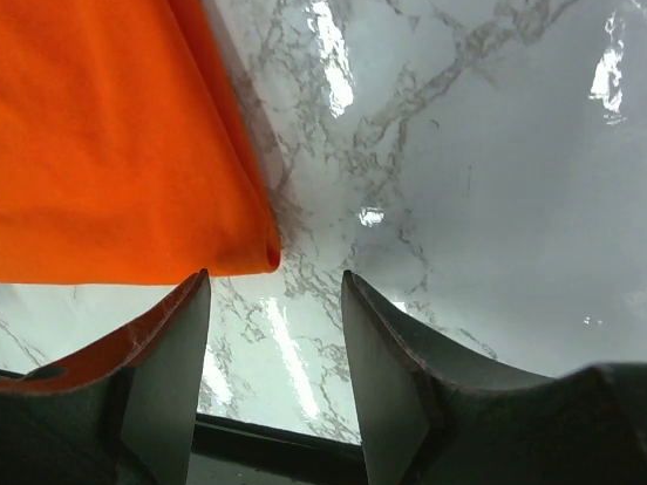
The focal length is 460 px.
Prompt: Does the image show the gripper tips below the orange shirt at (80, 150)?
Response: Yes.

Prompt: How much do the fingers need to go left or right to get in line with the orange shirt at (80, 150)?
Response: Should be 0.070 metres left.

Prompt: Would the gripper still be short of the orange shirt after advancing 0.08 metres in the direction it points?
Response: No.

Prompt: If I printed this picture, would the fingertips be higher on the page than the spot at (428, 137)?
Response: No.

